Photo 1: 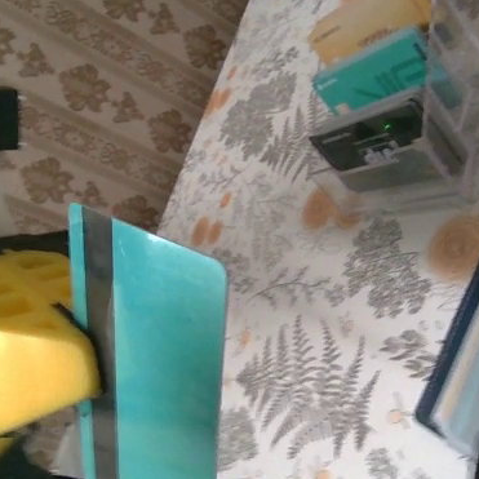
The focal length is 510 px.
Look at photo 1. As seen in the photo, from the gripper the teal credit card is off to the left.
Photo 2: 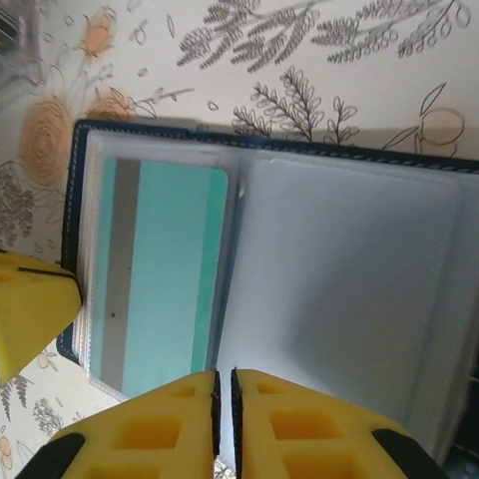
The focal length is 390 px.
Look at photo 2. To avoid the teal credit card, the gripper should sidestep right.
